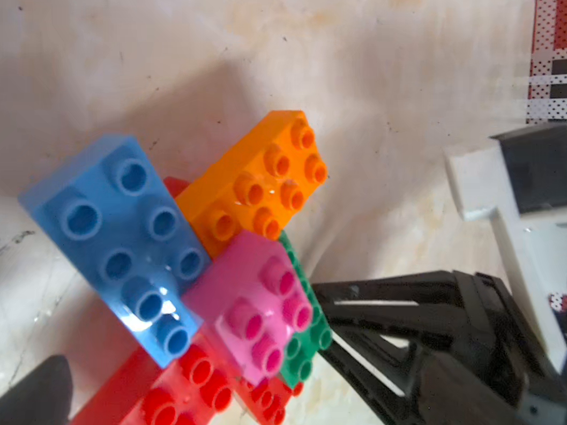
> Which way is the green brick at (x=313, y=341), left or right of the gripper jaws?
right
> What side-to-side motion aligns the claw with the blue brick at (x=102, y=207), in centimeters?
3.7 cm to the left
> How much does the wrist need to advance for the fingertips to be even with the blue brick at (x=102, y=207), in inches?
0.7 in
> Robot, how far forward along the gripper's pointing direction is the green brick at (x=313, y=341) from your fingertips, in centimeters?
4.9 cm
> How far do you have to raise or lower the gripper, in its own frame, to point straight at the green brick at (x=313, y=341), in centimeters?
4.8 cm down
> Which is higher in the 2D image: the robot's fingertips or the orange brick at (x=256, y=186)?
the orange brick at (x=256, y=186)
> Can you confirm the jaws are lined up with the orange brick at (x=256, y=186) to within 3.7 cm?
yes
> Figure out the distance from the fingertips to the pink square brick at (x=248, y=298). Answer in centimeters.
1.8 cm
